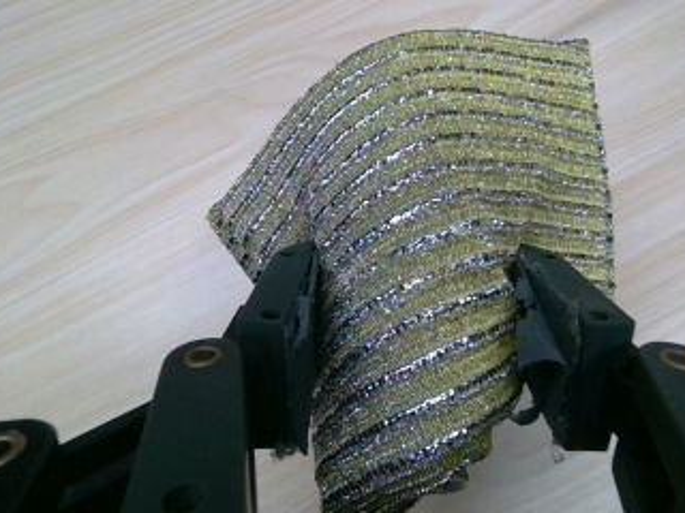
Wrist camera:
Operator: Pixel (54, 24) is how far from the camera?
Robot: That's 0.24 metres.
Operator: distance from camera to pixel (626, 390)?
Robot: Estimated at 0.07 metres.
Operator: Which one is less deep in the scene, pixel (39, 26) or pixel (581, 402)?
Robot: Looks like pixel (581, 402).
